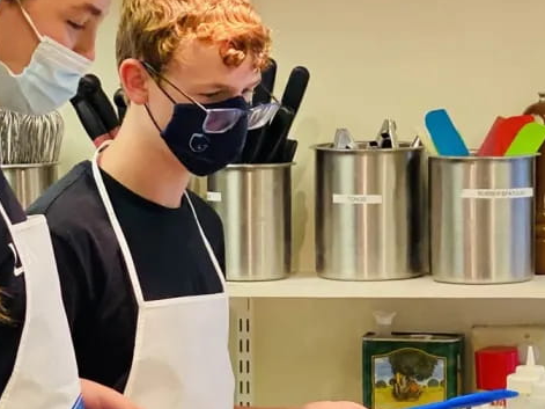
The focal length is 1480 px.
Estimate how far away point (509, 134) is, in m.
2.357
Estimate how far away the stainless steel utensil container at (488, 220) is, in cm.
230.7
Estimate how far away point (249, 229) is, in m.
2.387
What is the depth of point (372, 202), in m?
2.361
